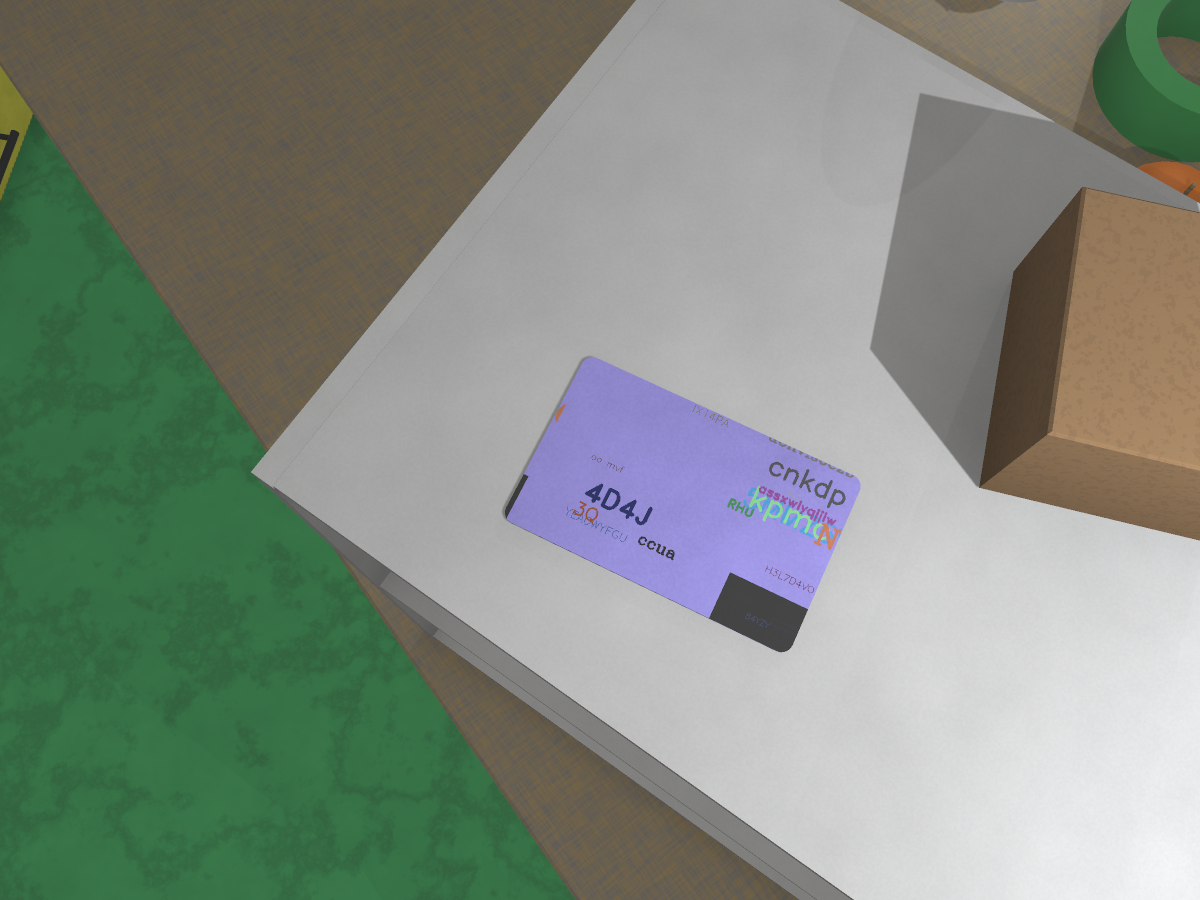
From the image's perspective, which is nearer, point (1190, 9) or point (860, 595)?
point (860, 595)

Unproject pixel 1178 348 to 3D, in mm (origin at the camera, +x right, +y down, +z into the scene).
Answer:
(140, -25, 270)

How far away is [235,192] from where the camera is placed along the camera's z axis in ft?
2.32

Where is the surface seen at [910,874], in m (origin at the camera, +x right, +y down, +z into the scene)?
(0.078, 0.107, 0.282)

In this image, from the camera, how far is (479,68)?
28.90 inches

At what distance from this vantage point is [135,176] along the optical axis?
710 millimetres

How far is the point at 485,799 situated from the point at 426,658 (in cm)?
78.4

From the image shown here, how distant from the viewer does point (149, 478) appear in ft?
4.78

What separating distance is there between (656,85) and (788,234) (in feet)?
0.21

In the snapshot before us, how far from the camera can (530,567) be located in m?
0.30

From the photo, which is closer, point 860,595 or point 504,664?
point 860,595

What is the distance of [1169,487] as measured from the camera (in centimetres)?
27.6

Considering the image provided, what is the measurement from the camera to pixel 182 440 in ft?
4.83

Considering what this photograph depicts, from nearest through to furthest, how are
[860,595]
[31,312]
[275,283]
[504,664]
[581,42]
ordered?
[860,595] → [504,664] → [275,283] → [581,42] → [31,312]

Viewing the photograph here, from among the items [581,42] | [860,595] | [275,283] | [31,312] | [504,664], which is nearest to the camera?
[860,595]

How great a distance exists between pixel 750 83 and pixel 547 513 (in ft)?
0.50

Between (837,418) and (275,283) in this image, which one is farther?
(275,283)

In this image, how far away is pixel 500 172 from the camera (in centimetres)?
33.9

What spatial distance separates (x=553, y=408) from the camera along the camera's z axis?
0.32 m

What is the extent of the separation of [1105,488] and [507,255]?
0.18 meters

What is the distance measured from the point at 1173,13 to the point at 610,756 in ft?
1.93

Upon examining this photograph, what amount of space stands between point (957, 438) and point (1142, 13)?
518mm

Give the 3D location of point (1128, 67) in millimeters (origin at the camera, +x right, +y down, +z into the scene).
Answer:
(326, -236, 689)
